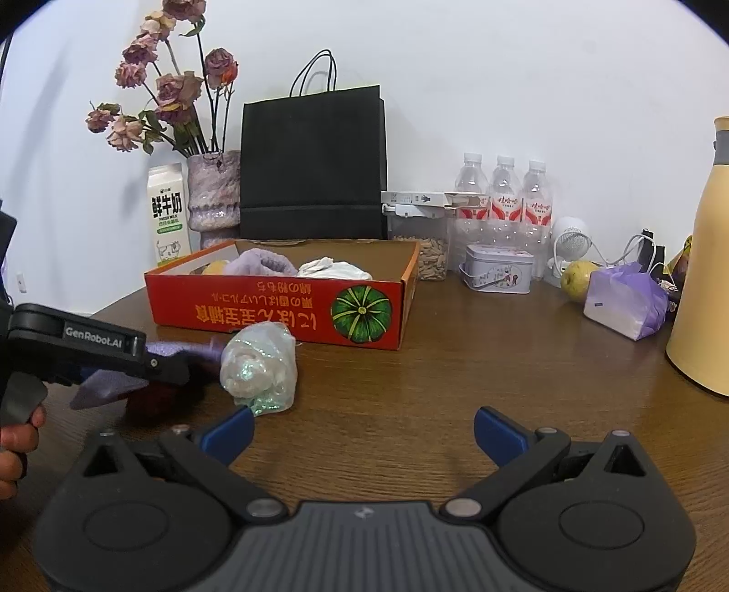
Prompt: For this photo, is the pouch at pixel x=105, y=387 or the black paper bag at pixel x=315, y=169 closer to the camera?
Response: pouch

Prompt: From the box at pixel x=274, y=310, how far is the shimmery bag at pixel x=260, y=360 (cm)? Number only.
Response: 13.0

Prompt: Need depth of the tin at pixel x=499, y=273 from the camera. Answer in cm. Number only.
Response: 48.9

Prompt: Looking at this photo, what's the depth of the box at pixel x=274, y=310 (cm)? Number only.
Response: 33.8

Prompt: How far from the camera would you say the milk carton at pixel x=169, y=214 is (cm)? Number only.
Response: 52.7

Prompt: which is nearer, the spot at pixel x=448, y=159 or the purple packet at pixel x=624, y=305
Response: purple packet at pixel x=624, y=305

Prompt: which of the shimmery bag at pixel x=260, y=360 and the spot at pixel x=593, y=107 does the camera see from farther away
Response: spot at pixel x=593, y=107

